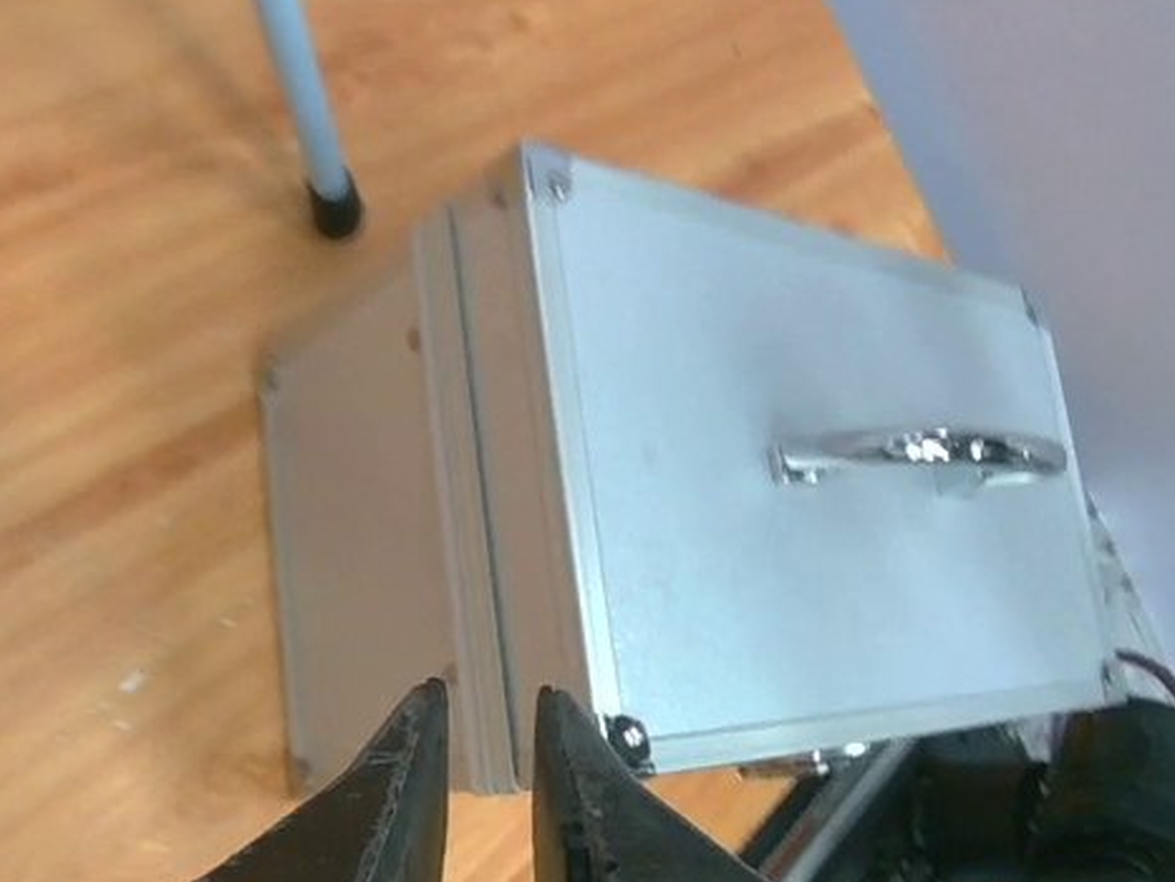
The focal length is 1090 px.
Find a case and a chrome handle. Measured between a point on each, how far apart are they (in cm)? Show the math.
Case: at (677, 469), depth ≈ 27.4 cm
Chrome handle: at (979, 459), depth ≈ 32.1 cm
Gap across the image ≈ 9.8 cm
Depth gap = 32.1 − 27.4 = 4.7 cm
Distance = √(gap across the image² + depth gap²) = √(9.8² + 4.7²) = 10.9 cm
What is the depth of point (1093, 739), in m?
0.472
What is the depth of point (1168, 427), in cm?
68.5
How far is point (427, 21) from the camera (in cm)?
46.9
